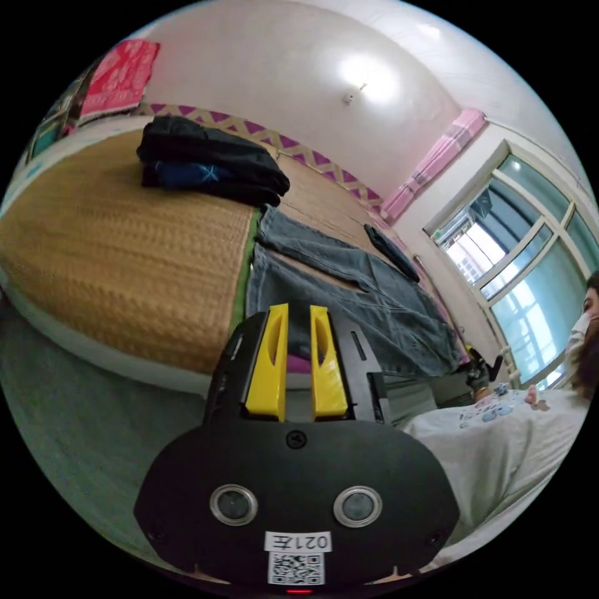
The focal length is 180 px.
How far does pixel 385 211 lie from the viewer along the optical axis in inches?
91.26

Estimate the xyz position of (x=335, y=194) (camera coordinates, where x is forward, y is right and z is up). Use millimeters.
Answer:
(1442, 313, 1038)

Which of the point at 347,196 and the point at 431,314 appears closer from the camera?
the point at 431,314

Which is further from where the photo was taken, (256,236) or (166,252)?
(256,236)

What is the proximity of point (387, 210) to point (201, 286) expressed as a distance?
9.353 ft

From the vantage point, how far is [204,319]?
239mm

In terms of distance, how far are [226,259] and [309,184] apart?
120.4cm

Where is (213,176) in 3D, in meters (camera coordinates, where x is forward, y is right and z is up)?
(0.386, -0.253, 0.368)

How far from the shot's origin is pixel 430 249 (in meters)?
1.821

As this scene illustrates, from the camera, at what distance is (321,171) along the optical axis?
6.724 ft

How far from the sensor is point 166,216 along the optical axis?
0.969ft

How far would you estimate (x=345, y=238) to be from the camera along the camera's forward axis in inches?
31.88

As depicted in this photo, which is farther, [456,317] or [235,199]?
[456,317]

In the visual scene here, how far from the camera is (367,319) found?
482 mm

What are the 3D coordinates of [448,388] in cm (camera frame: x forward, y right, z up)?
(126.3, 146.5, -82.8)

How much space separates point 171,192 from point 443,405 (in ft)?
7.836

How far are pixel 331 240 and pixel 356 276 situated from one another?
0.196m

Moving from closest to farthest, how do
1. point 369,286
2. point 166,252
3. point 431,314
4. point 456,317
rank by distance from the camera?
point 166,252, point 369,286, point 431,314, point 456,317

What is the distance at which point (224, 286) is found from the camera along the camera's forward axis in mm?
292

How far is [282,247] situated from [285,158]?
179.6 centimetres

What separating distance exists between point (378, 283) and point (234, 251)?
1.879 feet

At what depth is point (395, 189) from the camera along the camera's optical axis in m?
2.229

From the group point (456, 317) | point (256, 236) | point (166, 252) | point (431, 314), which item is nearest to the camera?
point (166, 252)
